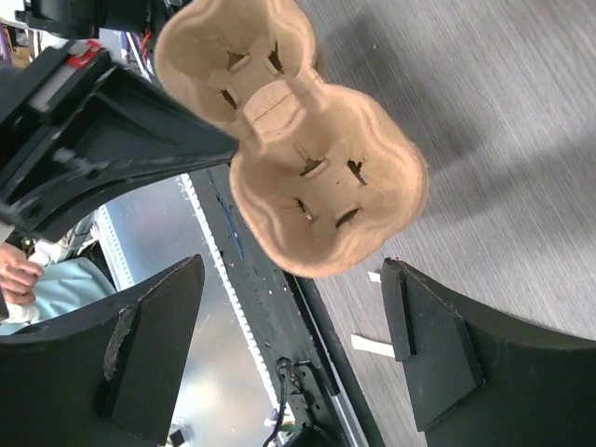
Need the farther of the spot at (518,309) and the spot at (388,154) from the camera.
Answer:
spot at (518,309)
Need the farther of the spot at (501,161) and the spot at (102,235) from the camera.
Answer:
spot at (102,235)
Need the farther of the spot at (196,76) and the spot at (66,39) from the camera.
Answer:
spot at (66,39)
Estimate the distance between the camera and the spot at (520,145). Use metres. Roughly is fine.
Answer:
0.23
